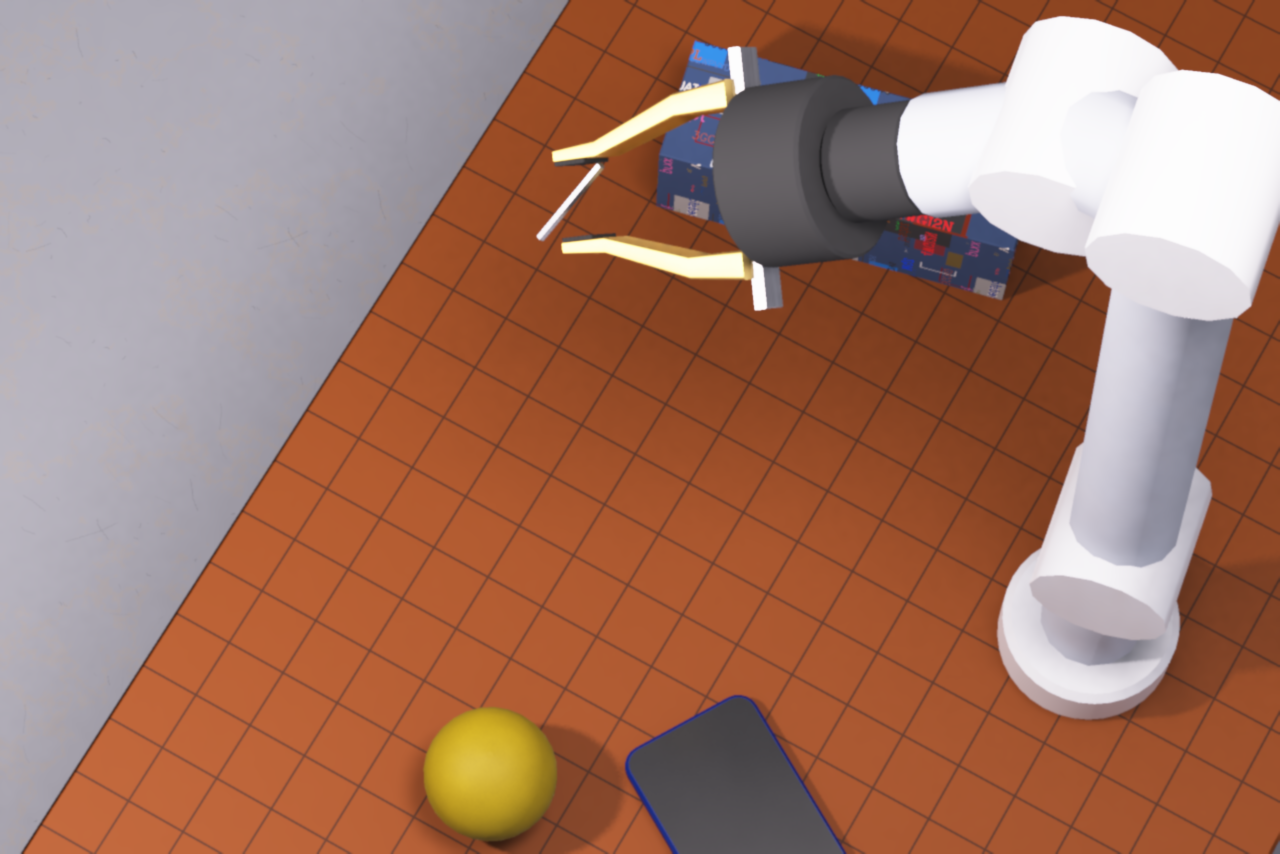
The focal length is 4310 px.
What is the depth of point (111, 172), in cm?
296.1
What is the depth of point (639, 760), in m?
2.177
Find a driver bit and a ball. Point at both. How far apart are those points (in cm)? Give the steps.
Driver bit: pixel (570, 201), depth ≈ 193.3 cm
Ball: pixel (490, 774), depth ≈ 211.3 cm
Difference in the image plane ≈ 27.5 cm
Depth difference = 211.3 − 193.3 = 18.0 cm
Straight-line distance = √(difference in the image plane² + depth difference²) = √(27.5² + 18.0²) = 32.9 cm
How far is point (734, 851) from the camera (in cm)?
216.1
